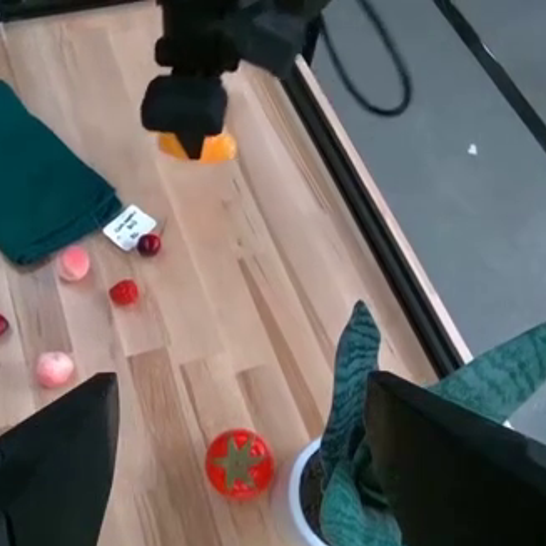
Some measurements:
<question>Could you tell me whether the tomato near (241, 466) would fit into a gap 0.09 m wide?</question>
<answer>yep</answer>
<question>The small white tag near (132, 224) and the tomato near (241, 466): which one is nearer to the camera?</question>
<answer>the tomato</answer>
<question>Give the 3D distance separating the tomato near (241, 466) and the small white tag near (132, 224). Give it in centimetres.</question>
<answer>around 26.7 cm</answer>
